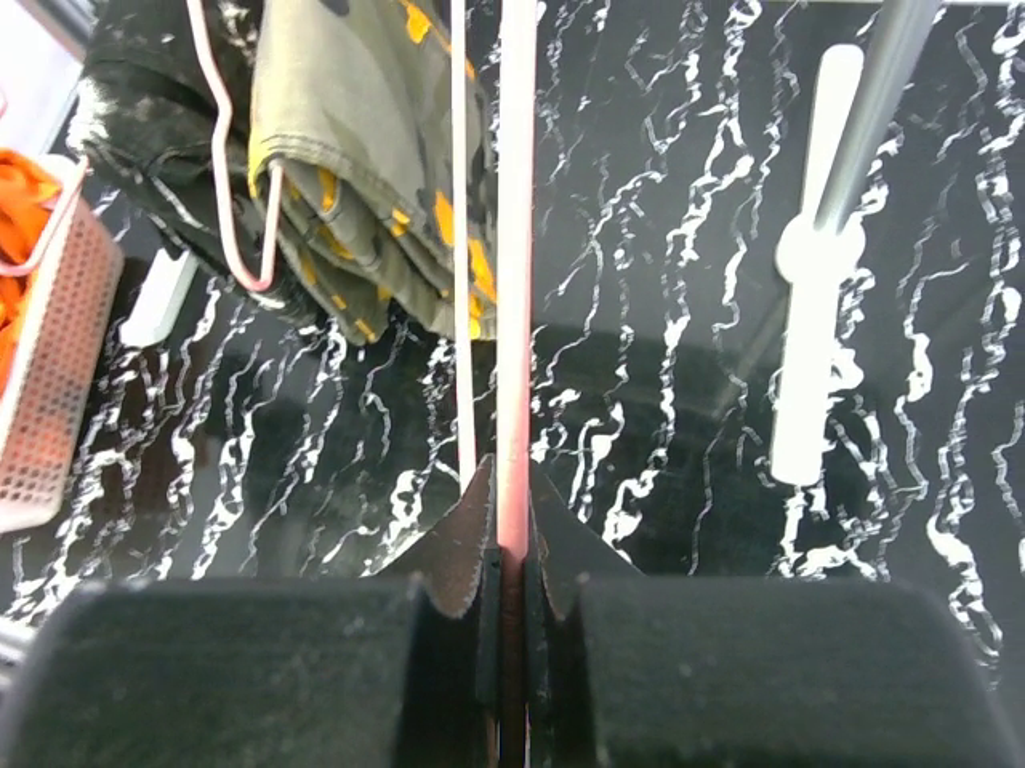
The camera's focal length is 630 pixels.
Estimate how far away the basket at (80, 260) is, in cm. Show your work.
Real size ~ 28.7 cm
Edge pixels: (28, 525), (83, 201)
Size in pixels = sqrt((83 - 28)**2 + (525 - 201)**2) = 329 px
Distance = focal length * real size / size in pixels = 630 * 28.7 / 329 = 55.0 cm
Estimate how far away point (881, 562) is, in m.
0.42
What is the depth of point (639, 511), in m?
0.46
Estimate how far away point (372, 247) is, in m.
0.39
